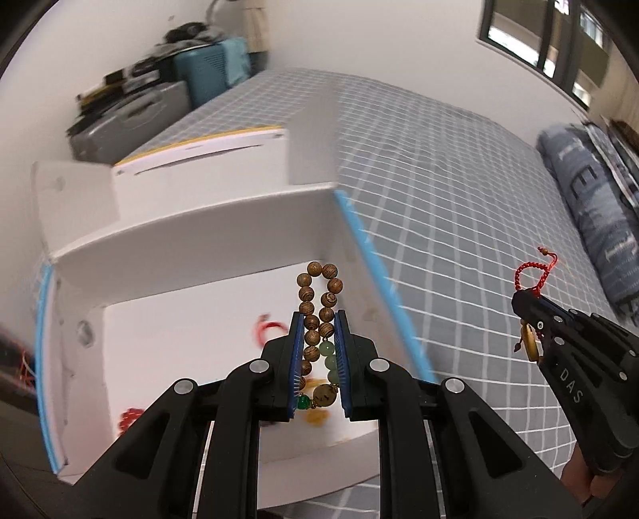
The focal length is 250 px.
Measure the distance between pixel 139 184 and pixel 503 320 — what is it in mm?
648

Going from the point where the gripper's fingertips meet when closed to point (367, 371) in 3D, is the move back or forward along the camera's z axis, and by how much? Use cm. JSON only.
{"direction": "back", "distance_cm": 5.8}

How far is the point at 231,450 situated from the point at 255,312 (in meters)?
0.239

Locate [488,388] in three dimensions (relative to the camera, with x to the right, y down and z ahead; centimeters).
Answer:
(22.1, 16.3, 22.9)

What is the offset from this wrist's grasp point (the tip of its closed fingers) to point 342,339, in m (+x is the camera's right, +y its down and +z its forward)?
(0.010, -0.004, -0.038)

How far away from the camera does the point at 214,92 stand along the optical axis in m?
0.774

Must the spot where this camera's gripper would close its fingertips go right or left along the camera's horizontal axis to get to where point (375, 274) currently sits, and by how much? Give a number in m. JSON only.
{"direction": "right", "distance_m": 0.045}

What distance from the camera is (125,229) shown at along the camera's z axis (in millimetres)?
176

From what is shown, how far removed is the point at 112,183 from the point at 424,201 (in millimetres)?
612

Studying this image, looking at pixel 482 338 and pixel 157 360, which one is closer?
pixel 157 360

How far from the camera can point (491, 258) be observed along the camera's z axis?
371mm

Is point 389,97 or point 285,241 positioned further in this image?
point 389,97

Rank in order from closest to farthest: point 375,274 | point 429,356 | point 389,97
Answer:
point 375,274 → point 429,356 → point 389,97

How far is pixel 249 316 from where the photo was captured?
10.62 inches

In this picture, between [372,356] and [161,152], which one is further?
[161,152]

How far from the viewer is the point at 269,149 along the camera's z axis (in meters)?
0.404

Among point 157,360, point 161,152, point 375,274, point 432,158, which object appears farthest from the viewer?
point 432,158

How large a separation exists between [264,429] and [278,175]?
39.2 centimetres

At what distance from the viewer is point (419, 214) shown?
41.9 cm

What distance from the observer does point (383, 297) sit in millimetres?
178

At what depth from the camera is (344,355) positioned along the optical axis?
8.3 centimetres

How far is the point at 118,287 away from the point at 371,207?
40.5cm

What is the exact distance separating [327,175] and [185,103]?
845 millimetres

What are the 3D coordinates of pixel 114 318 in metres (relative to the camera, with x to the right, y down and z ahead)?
(-0.273, 0.075, 0.239)

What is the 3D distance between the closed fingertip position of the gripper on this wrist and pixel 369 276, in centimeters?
8.0

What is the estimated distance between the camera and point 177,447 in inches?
1.57

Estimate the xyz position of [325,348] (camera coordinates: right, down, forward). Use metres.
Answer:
(0.004, 0.041, 0.112)
